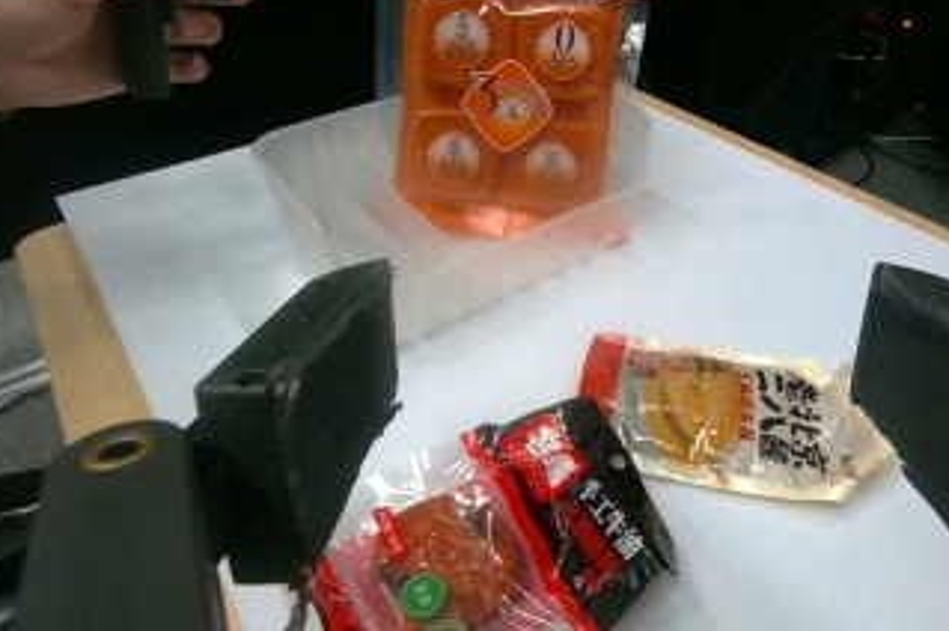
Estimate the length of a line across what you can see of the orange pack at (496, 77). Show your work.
True size ≈ 17.1 cm
Edge pixels: (382, 77), (629, 77)
Size in the image = 629 − 382 = 247 px
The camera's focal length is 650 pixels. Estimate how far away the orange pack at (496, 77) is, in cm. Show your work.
Distance = focal length × true size ÷ size in the image = 650 × 17.1 ÷ 247 = 45.0 cm
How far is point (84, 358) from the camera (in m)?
0.397
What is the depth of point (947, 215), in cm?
166.3
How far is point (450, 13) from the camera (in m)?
0.424
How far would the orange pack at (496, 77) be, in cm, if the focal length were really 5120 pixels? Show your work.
Distance = focal length × true size ÷ size in the image = 5120 × 17.1 ÷ 247 = 354.5 cm
